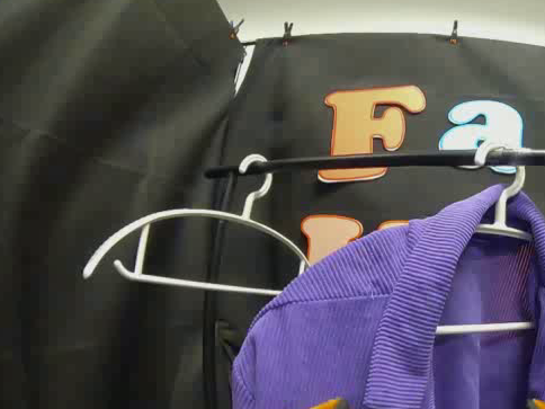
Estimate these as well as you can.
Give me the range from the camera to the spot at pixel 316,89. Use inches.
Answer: Approximately 41.1 inches
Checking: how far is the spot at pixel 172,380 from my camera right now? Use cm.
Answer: Approximately 74.2 centimeters
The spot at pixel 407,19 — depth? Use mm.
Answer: Approximately 2113 millimeters
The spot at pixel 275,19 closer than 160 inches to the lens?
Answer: Yes
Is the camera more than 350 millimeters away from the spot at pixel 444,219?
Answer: No
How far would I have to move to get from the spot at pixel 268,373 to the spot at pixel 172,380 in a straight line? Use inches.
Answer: Approximately 26.5 inches
